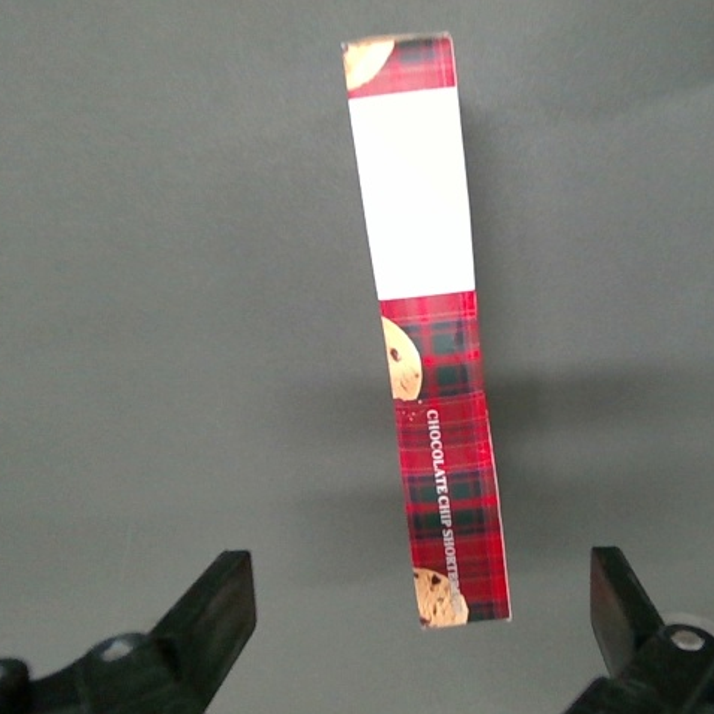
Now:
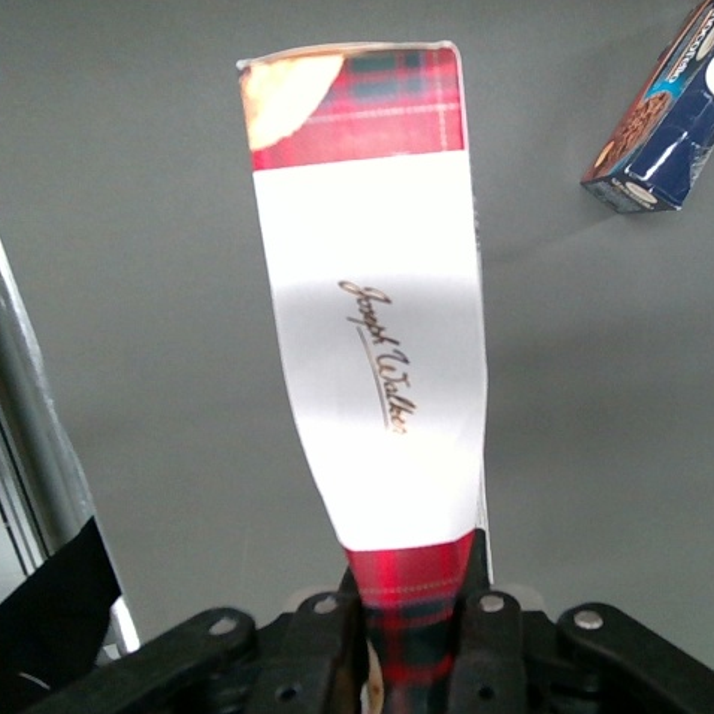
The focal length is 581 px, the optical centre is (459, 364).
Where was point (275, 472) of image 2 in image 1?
[186, 439]
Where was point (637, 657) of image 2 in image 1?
on the gripper
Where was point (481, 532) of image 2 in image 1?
on the gripper
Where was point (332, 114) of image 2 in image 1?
moved
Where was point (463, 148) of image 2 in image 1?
moved
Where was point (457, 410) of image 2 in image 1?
moved
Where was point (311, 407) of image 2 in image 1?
moved
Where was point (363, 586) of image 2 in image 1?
on the gripper
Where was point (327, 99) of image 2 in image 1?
moved
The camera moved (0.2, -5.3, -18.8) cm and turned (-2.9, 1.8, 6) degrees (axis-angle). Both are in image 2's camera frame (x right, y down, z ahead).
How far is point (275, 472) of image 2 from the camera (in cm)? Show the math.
In image 1: (186, 439)
Lens distortion: small
With the camera's turn undone = (186, 439) rotated by (2.9, -1.8, -6) degrees = (173, 439)
Shift in x = 173 - 275 = -102 px
Pixels from centre = 173 - 459 = -286 px
Depth = (focal length · move right - pixels from centre · move ahead) / shift = (581 · 0.2 - (-286) · (-18.8)) / (-102) = (116.2 - 5376.8) / (-102) = -5260.6 / (-102) = 51.6 cm
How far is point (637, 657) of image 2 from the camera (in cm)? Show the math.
In image 1: it moves with the camera, so can't triangulate
Depth ≈ 9.6 cm
